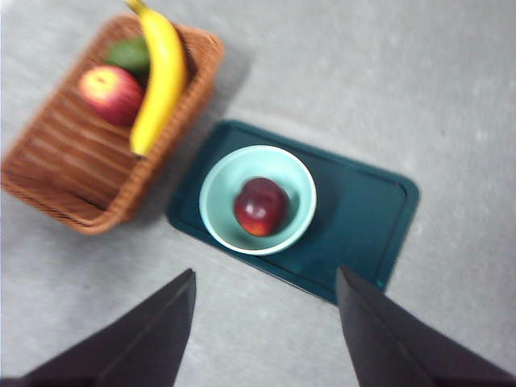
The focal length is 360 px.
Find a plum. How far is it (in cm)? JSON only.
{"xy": [260, 205], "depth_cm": 37.1}
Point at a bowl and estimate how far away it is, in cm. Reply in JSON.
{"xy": [216, 211], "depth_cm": 39.6}
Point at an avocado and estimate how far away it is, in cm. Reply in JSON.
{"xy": [129, 56], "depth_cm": 48.7}
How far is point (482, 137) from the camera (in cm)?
42.3
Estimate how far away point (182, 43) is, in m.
0.49
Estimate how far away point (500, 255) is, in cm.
36.7
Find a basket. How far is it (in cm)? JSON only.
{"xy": [72, 173], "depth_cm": 48.9}
